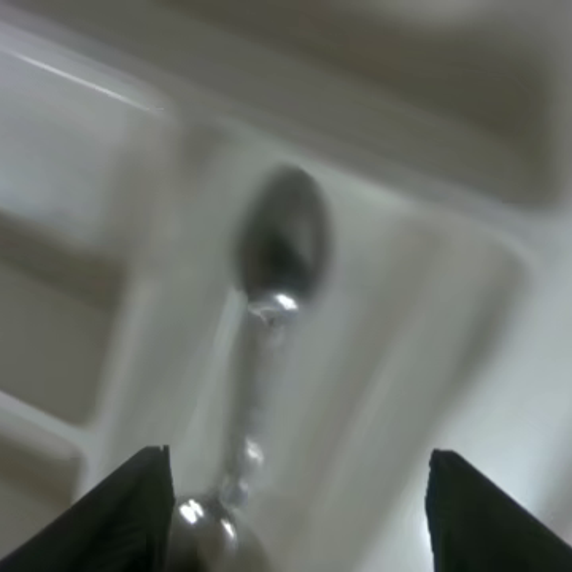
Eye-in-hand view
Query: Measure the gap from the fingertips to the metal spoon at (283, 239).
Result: 8.5 centimetres
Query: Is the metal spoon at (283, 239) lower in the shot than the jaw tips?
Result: no
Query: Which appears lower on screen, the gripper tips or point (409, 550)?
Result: point (409, 550)
